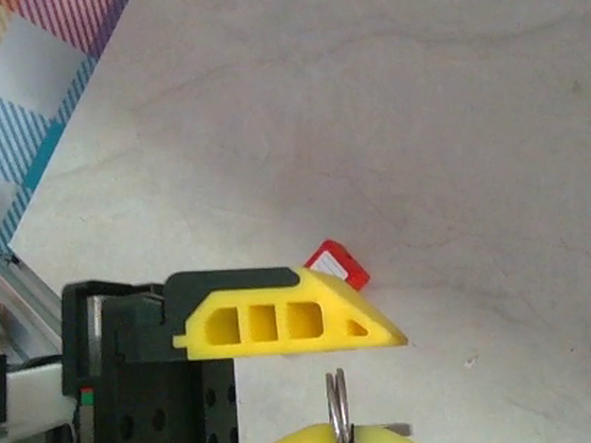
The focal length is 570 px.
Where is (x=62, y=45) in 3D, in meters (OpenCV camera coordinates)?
(-0.261, -0.198, 0.665)

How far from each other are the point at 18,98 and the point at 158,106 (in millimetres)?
190

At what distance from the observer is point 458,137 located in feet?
1.28

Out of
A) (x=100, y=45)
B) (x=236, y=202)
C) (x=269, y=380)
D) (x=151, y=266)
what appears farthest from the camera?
(x=100, y=45)

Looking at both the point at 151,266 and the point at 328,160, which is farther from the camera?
the point at 151,266

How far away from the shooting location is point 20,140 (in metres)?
0.67

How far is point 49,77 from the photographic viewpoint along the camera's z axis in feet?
2.19

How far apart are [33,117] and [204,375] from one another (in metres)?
0.57

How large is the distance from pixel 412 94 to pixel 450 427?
235mm

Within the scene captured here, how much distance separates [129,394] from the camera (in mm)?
166

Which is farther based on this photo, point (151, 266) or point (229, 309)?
point (151, 266)

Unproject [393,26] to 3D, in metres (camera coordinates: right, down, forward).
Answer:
(0.077, -0.151, 0.442)

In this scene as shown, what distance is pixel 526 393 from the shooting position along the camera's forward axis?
32.5cm

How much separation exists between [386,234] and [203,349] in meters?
0.26

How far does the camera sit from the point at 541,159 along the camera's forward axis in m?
0.35

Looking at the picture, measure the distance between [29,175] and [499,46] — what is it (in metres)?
0.55

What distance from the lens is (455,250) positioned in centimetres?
37.0

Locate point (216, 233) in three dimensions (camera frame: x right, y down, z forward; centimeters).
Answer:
(-6.7, 1.0, 49.1)

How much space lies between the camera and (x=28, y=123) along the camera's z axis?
26.41 inches

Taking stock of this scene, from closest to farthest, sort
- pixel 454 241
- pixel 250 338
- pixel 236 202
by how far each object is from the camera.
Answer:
1. pixel 250 338
2. pixel 454 241
3. pixel 236 202

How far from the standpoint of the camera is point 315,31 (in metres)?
0.48

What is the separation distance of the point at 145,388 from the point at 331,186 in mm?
286

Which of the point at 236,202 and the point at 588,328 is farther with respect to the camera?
the point at 236,202
